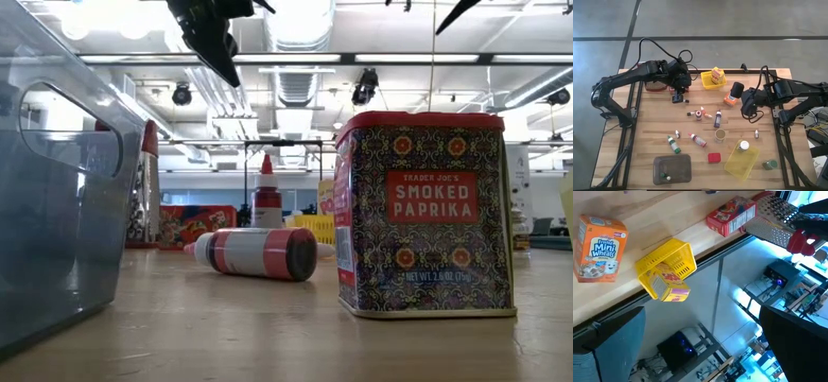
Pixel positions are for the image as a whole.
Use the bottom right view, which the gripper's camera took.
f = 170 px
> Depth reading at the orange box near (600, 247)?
It's 314 mm away.
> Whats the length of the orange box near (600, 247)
Estimated 127 mm.
